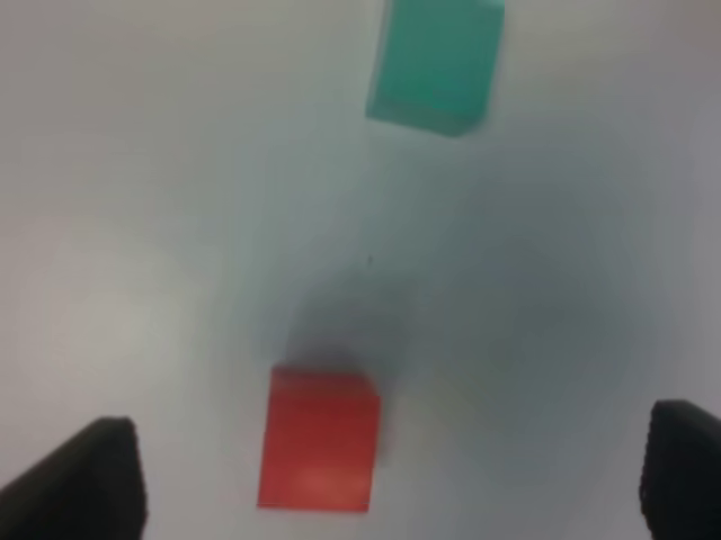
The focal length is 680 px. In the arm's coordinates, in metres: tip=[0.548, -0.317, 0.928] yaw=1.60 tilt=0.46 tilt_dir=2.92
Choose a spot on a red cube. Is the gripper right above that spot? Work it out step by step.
Red cube: at (319, 438)
Where the gripper would land: (306, 360)
Error right in the image ≈ 0.001 m
Error up in the image ≈ -0.024 m
Image right, in the arm's axes = (cos(yaw), sin(yaw)) = (cos(1.60), sin(1.60)) = (-0.029, 1.000)
Image up, in the arm's axes = (-sin(yaw), cos(yaw)) = (-1.000, -0.029)
Move = error right × image right + error up × image up = 0.001 × (-0.029, 1.000) + (-0.024) × (-1.000, -0.029) = (0.024, 0.002) m
Target = tip + move = (0.548, -0.317) + (0.024, 0.002) = (0.572, -0.315) m
Length of the move = √(0.024² + 0.002²) = 0.024 m
Lined up (within 0.02 m)? 0.024 ≥ 0.02, so no
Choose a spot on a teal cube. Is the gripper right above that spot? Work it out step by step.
Teal cube: at (437, 65)
Where the gripper would land: (306, 360)
Error right in the image ≈ 0.042 m
Error up in the image ≈ 0.109 m
Image right, in the arm's axes = (cos(yaw), sin(yaw)) = (cos(1.60), sin(1.60)) = (-0.029, 1.000)
Image up, in the arm's axes = (-sin(yaw), cos(yaw)) = (-1.000, -0.029)
Move = error right × image right + error up × image up = 0.042 × (-0.029, 1.000) + 0.109 × (-1.000, -0.029) = (-0.110, 0.039) m
Target = tip + move = (0.548, -0.317) + (-0.110, 0.039) = (0.438, -0.278) m
Length of the move = √((-0.110)² + 0.039²) = 0.117 m
Lined up (within 0.02 m)? 0.117 ≥ 0.02, so no
